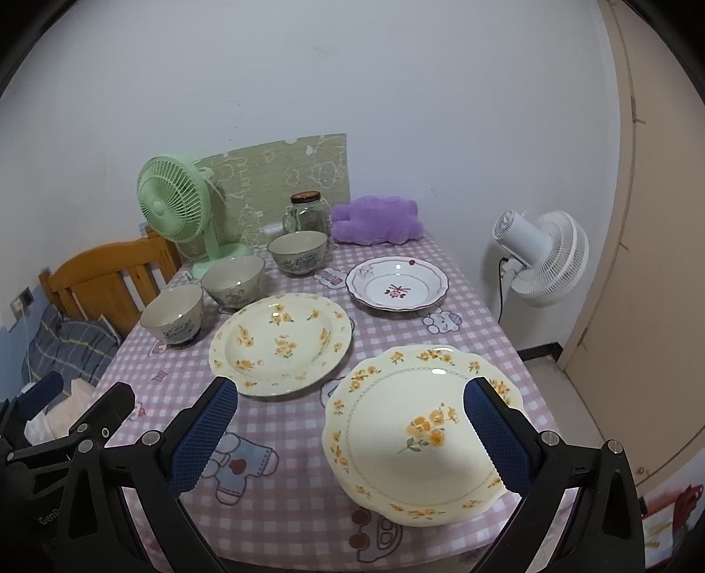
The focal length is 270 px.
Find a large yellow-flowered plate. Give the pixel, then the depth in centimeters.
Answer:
(279,341), 39.6 centimeters

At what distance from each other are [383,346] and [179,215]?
47.8cm

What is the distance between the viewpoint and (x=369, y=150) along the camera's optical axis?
622 mm

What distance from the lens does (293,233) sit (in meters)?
0.59

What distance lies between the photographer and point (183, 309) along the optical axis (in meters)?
0.43

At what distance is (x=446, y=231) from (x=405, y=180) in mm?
203

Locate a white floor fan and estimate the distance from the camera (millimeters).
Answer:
[539,260], 587 millimeters

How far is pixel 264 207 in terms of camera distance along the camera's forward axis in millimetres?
690

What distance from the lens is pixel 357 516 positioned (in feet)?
0.64

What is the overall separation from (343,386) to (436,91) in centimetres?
72.7

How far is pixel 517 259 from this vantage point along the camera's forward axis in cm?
63.4

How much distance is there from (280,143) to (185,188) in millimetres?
282

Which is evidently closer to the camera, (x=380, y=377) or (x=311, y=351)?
(x=380, y=377)

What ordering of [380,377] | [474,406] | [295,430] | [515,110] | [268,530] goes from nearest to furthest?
[474,406] < [268,530] < [295,430] < [380,377] < [515,110]

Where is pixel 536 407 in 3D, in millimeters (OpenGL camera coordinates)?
(232, -130, -261)

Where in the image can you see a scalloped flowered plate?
(419, 432)

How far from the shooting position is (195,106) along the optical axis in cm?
49.4

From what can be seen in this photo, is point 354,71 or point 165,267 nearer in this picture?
point 354,71

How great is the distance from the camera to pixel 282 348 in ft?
1.26

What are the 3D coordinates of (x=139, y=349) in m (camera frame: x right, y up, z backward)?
(-0.405, -0.090, -0.401)
